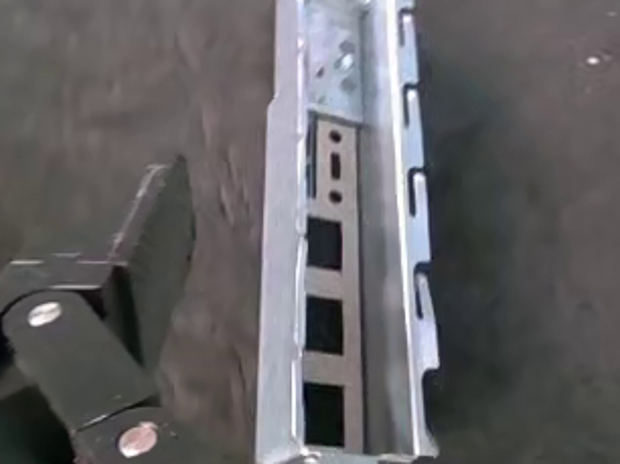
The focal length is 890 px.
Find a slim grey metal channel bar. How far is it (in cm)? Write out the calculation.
Pixel: (345, 300)
Edge pixels: (264, 221), (426, 225)
Span in pixels = sqrt((426 - 264)^2 + (225 - 221)^2) = 162 px
Real span: about 3.9 cm
Depth = focal length * real span / span in pixels = 890 * 3.9 / 162 = 21.4 cm
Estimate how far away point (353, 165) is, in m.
0.222
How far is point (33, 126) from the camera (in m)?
0.201
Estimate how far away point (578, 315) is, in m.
0.258
